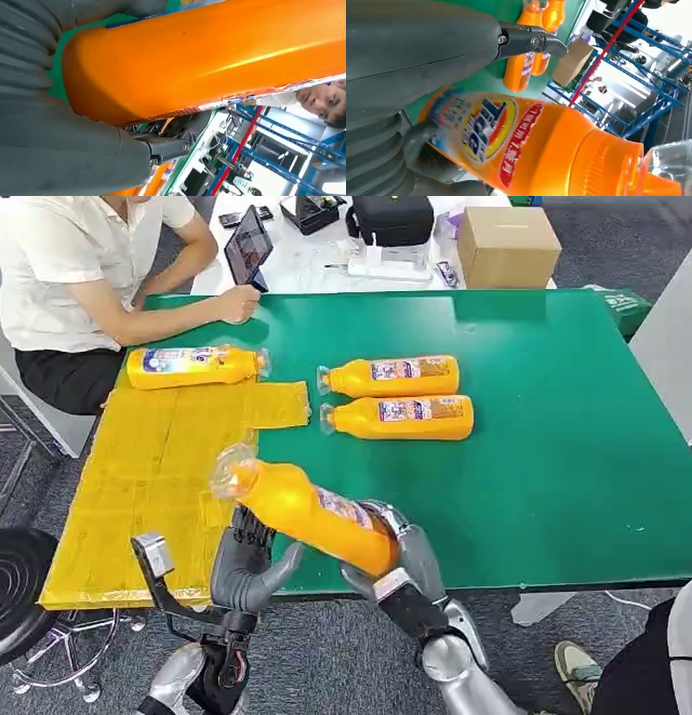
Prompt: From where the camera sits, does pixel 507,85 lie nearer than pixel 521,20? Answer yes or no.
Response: no

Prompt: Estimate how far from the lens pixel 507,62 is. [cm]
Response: about 56.2 centimetres

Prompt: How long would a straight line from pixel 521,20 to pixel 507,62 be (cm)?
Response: about 15.1 centimetres

